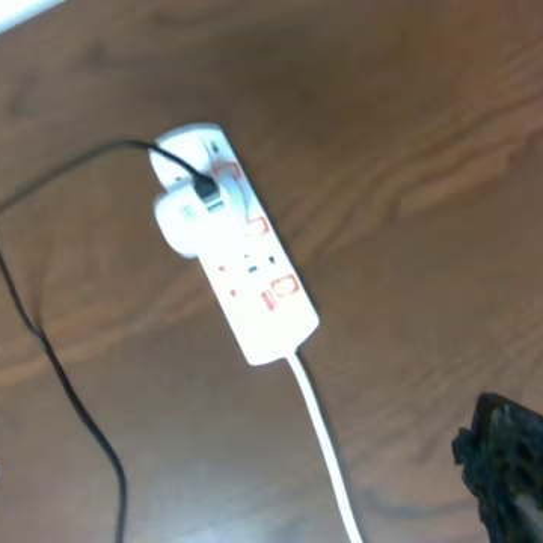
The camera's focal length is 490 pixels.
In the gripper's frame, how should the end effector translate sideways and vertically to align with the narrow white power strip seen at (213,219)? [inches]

Right: 0.2 in and down: 2.0 in.

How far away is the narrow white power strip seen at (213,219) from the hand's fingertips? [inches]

About 11.5 in.

